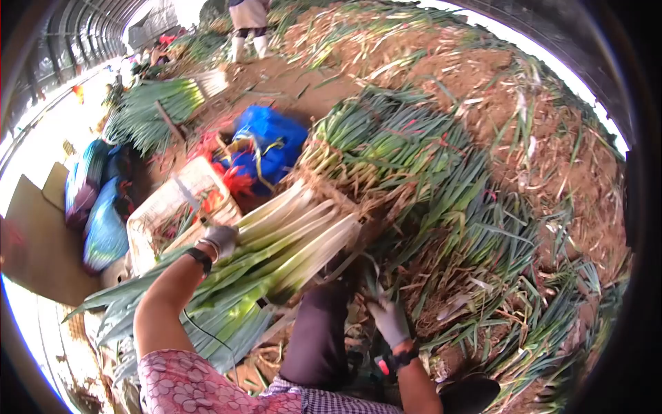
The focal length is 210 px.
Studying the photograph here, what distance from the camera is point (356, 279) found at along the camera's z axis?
0.77 m

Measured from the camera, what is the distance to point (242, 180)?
3.132 ft

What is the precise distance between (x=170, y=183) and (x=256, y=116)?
2.095 ft

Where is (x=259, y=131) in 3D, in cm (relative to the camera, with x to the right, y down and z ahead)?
(-28.5, -33.1, 97.9)

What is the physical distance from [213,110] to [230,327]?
1.69 metres

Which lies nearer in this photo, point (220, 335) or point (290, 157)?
point (220, 335)

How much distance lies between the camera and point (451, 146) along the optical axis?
2.962 ft

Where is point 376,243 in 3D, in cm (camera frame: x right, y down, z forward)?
(23.8, 18.1, 81.9)

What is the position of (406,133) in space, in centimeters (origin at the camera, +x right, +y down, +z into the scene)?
(45.5, -33.4, 97.5)

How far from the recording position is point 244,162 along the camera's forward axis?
1020 millimetres

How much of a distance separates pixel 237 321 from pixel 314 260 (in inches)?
9.88

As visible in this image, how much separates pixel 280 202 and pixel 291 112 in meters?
0.95

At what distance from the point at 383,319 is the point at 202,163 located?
918mm

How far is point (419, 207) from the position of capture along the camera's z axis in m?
0.90

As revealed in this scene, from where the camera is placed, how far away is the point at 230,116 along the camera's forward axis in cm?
146.2

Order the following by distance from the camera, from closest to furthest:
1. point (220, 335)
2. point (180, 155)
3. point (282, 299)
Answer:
point (220, 335) → point (282, 299) → point (180, 155)

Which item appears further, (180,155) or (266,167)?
(180,155)

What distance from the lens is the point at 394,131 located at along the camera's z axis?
1.01 meters

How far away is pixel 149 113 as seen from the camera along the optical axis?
43.70 inches

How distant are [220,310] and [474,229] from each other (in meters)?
0.99

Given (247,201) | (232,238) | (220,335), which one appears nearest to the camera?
(220,335)

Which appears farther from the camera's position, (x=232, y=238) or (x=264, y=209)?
(x=264, y=209)

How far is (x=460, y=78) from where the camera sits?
1.00 meters
